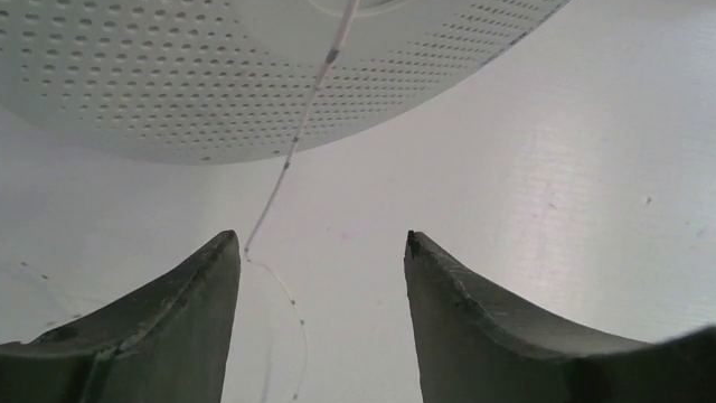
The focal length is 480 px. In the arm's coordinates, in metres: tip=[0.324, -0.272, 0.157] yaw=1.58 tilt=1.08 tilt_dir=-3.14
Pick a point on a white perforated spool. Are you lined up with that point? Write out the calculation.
White perforated spool: pixel (115, 20)
Where the gripper would land if lowered vertically: (320, 261)
Error right in the image ≈ -0.042 m
Error up in the image ≈ 0.039 m
Image right, in the arm's axes = (cos(yaw), sin(yaw)) = (cos(1.58), sin(1.58)) = (-0.009, 1.000)
Image up, in the arm's axes = (-sin(yaw), cos(yaw)) = (-1.000, -0.009)
Move = error right × image right + error up × image up = -0.042 × (-0.009, 1.000) + 0.039 × (-1.000, -0.009) = (-0.039, -0.042) m
New position = tip + move = (0.324, -0.272) + (-0.039, -0.042) = (0.285, -0.314) m
Length of the move = √((-0.039)² + (-0.042)²) = 0.057 m
Lined up (within 0.02 m)? 0.057 ≥ 0.02, so no
